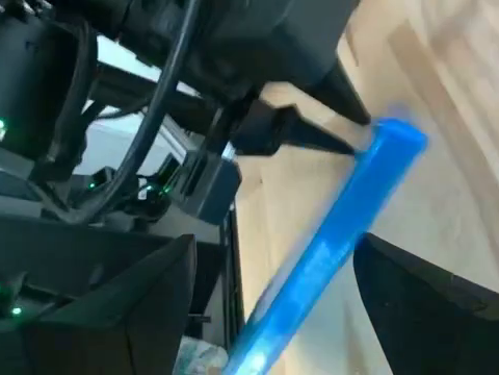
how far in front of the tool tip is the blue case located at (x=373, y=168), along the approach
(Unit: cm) Around 4.9 centimeters to go.
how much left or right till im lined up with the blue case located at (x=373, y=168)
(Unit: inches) It's 1.9 inches right.
